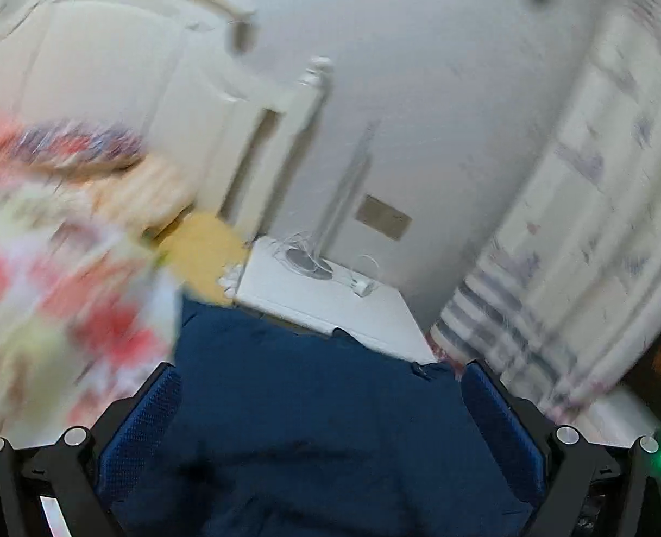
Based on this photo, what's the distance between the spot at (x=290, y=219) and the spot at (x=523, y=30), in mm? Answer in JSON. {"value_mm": 1078}
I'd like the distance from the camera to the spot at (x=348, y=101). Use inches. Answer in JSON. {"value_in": 35.9}
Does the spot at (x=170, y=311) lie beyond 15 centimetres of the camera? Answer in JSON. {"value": true}
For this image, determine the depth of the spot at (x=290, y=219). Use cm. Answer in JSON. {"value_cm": 104.1}
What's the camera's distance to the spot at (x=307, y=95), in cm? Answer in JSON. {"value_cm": 83.6}
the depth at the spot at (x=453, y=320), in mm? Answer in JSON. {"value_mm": 901}
